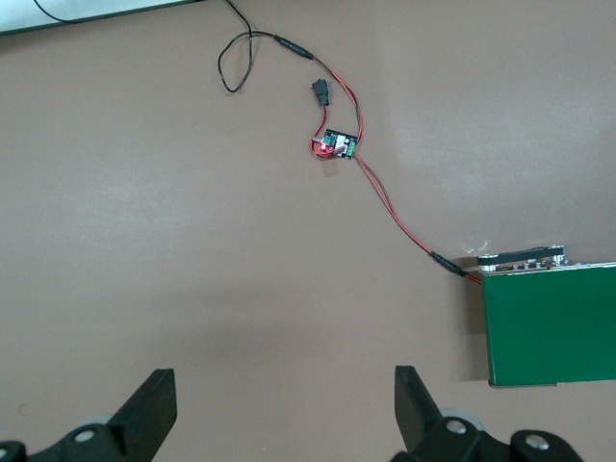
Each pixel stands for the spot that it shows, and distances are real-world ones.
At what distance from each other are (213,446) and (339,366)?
0.842 ft

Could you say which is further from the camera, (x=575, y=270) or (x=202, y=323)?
(x=202, y=323)

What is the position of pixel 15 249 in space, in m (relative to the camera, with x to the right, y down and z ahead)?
(-0.514, 0.025, 0.644)

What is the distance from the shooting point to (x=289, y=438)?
604 mm

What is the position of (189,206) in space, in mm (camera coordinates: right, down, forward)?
(-198, -47, 604)

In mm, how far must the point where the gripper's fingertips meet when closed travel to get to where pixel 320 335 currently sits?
437

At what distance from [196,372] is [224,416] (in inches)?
3.36

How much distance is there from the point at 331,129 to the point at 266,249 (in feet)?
0.698

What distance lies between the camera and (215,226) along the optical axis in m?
0.600

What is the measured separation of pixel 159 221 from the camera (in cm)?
61.1

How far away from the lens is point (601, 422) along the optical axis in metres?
0.548

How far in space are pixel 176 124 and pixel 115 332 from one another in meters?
0.365

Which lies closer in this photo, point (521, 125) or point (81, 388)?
point (521, 125)

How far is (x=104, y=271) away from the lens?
0.627m

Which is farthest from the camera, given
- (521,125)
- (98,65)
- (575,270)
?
(98,65)

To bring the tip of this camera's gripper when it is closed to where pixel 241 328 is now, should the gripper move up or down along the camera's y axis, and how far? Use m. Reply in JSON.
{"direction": "down", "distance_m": 0.089}

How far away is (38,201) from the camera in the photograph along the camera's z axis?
63.5cm

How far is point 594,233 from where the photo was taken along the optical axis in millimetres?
536

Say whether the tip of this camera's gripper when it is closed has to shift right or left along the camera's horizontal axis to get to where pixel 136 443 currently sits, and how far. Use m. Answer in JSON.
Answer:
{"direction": "left", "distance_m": 0.045}

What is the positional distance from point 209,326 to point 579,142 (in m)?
0.627

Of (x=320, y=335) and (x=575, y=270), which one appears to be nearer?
(x=575, y=270)

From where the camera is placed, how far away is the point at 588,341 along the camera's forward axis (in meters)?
0.477

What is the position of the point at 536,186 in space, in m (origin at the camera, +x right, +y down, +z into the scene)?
(0.330, -0.072, 0.542)

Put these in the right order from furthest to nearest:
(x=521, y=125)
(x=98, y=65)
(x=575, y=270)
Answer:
(x=98, y=65)
(x=521, y=125)
(x=575, y=270)

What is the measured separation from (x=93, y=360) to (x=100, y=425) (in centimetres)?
63.7

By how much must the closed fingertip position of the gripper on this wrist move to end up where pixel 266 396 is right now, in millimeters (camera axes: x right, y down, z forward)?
(-63, 199, 440)

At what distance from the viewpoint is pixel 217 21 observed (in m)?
0.583
